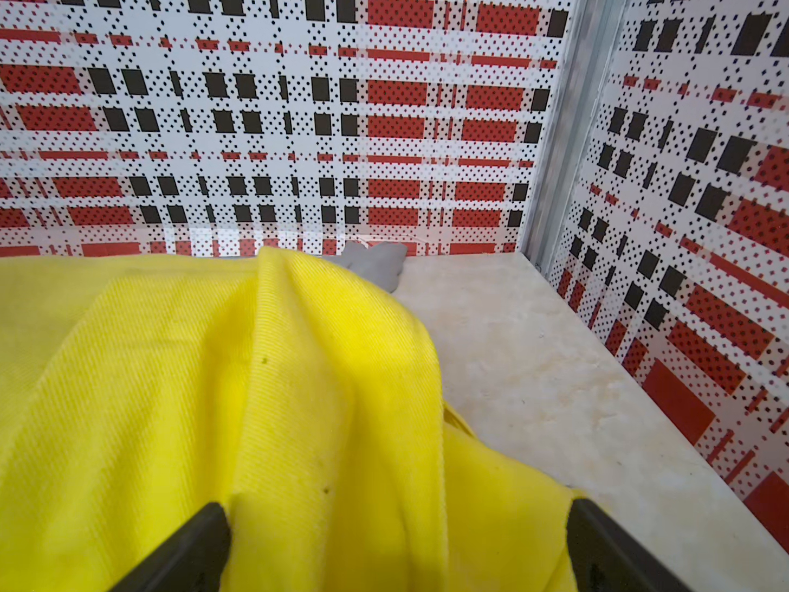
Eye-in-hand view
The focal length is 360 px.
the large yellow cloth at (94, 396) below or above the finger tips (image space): Above
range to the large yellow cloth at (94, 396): 114 mm
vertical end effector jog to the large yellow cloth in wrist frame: 16 mm up
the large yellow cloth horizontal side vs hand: Left
